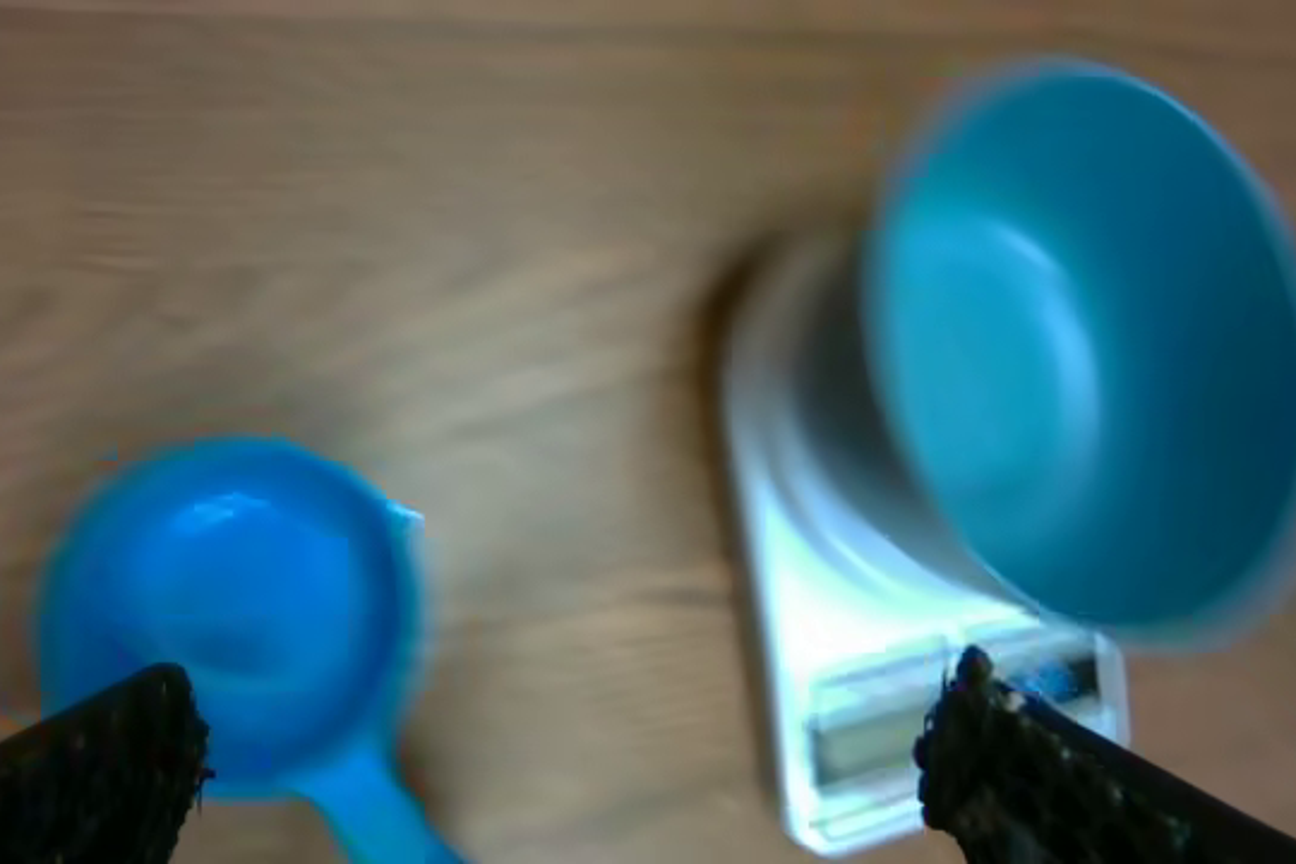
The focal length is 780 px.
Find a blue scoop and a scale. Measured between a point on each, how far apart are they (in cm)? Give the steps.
Blue scoop: at (234, 574), depth: about 22.8 cm
Scale: at (870, 622), depth: about 27.4 cm
Offset in the image plane: about 20.5 cm
Depth offset = 27.4 - 22.8 = 4.6 cm
Distance = sqrt(offset in the image plane^2 + depth offset^2) = sqrt(20.5^2 + 4.6^2) = 21.0 cm
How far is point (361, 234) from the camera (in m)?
0.261
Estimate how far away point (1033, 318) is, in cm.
29.1
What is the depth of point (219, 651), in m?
0.224
